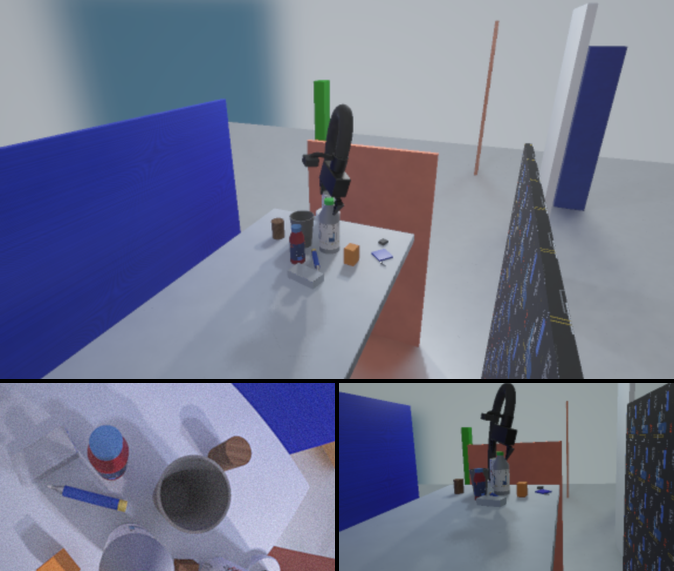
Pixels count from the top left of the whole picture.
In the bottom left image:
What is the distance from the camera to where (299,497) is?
356 millimetres

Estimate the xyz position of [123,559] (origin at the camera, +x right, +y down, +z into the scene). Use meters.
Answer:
(-0.032, 0.061, 0.141)

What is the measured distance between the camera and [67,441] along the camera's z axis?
24.9cm

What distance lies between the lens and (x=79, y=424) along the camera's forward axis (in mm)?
279

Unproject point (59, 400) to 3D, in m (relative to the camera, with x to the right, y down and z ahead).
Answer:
(-0.168, -0.121, 0.275)

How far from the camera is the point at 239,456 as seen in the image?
0.263m

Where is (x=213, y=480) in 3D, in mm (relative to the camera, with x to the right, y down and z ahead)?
(52, 4, 229)

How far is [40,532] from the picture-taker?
0.247 metres

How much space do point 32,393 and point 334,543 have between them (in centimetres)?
222.7

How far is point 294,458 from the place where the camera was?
1.348 metres

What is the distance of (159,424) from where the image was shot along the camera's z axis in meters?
0.307

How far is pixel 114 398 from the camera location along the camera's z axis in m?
0.295

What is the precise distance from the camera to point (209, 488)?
0.791ft
